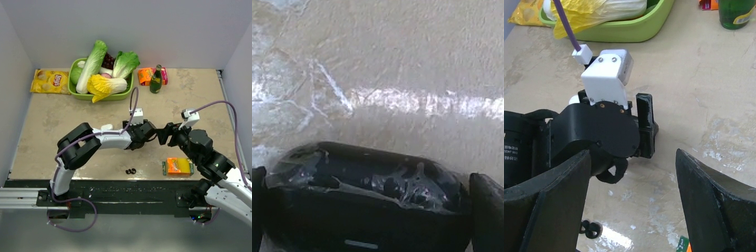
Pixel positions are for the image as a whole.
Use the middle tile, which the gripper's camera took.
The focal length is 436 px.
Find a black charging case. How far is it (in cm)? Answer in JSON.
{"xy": [365, 222], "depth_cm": 12.6}
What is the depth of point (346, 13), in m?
0.16
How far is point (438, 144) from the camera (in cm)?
15.6
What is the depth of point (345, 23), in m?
0.16
